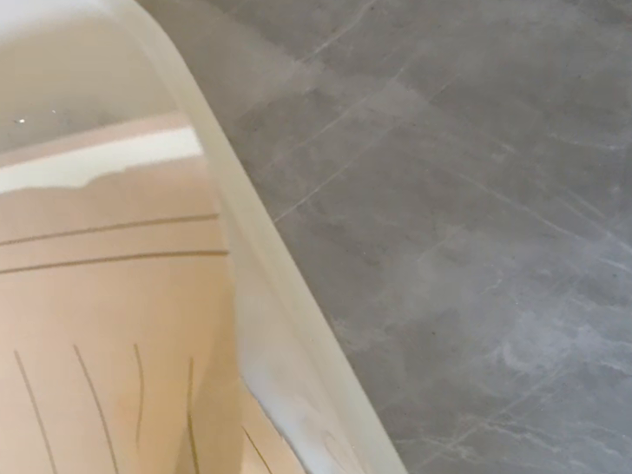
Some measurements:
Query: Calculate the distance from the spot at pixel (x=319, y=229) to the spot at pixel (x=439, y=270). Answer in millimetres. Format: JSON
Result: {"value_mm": 39}
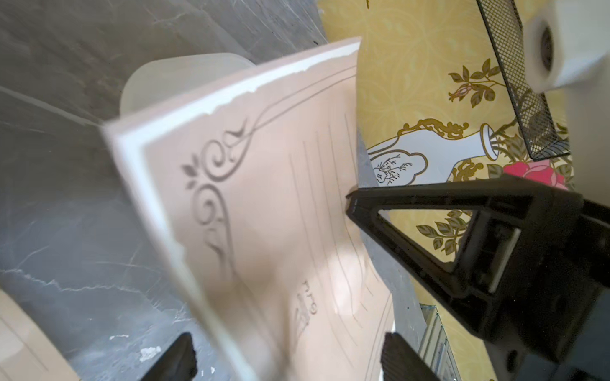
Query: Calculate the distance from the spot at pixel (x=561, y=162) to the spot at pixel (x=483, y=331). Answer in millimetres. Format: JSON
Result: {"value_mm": 531}
